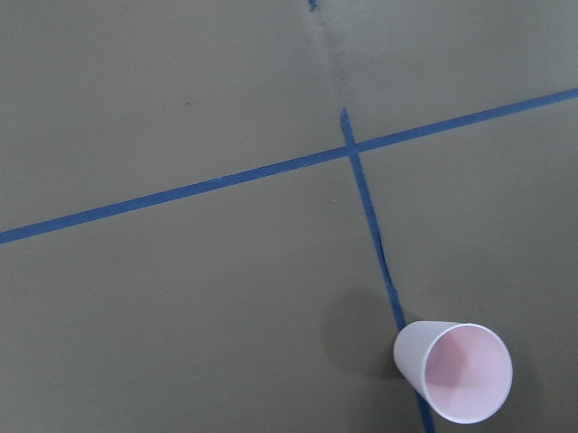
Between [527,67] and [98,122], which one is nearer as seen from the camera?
[98,122]

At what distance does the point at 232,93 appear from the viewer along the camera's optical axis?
0.404 m

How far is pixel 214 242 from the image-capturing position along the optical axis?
1.286ft

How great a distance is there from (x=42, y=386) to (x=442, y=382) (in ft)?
1.175

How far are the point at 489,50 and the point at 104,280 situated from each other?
1.481 ft

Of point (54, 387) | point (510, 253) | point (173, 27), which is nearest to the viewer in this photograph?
point (54, 387)

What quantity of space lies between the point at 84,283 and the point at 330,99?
0.288 metres

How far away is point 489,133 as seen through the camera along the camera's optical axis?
44.1 centimetres

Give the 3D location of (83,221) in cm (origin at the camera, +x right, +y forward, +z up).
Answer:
(-18.4, 37.6, -0.2)

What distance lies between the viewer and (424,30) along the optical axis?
438 millimetres

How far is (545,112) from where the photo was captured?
0.452 m

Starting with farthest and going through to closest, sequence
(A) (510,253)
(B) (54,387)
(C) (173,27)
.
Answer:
(A) (510,253) → (C) (173,27) → (B) (54,387)

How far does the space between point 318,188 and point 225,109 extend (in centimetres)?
11.7

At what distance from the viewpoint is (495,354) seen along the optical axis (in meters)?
0.346

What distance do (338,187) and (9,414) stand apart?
0.354 m

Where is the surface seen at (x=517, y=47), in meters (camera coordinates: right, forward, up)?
(0.246, 0.452, 0.186)

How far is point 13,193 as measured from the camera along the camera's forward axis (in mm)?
369

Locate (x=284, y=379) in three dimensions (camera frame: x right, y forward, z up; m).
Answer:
(-0.004, 0.393, -0.150)

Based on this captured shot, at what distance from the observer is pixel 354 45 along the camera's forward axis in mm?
425

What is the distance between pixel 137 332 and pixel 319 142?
24.5cm

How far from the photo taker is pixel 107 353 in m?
0.372

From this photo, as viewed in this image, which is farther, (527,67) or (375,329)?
(527,67)

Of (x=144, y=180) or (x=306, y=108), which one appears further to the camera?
(x=306, y=108)
